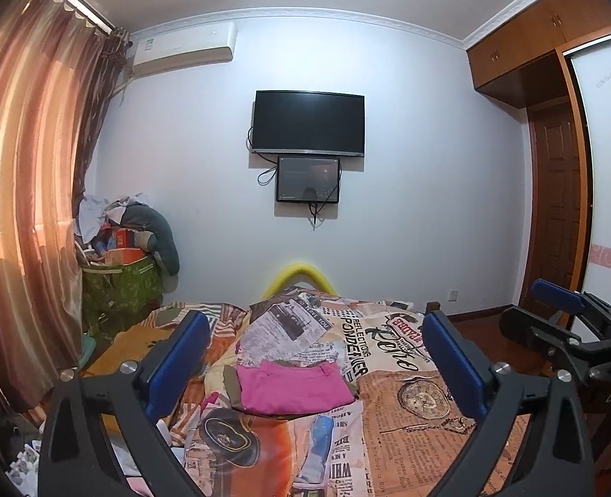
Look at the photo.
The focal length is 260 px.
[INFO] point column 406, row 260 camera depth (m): 1.78
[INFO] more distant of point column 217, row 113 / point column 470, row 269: point column 470, row 269
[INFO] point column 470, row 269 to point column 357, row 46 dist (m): 2.02
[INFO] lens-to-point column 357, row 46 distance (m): 1.48
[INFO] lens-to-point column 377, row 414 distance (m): 0.42
